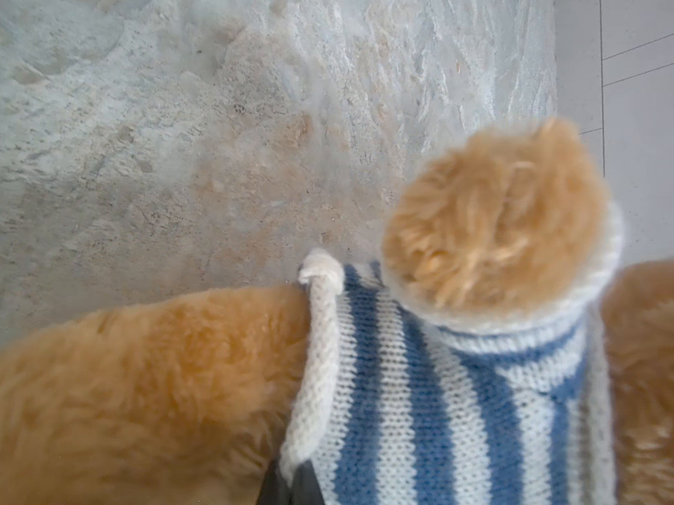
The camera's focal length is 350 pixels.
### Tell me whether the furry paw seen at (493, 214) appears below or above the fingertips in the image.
above

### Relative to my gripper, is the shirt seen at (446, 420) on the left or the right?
right

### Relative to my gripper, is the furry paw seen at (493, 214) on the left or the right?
right

